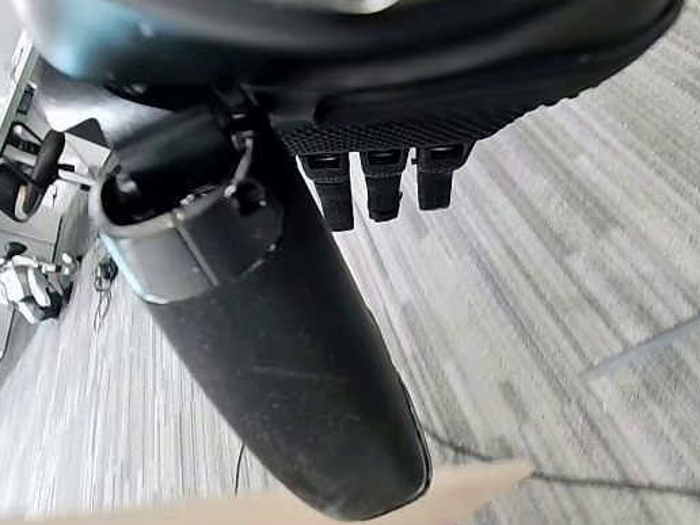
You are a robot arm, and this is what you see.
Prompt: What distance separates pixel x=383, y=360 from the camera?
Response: roughly 7.7 centimeters

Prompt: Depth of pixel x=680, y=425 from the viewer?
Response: roughly 54.1 centimeters

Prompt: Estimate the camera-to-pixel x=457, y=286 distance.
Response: roughly 83.7 centimeters

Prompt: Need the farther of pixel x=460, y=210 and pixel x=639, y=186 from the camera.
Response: pixel x=460, y=210

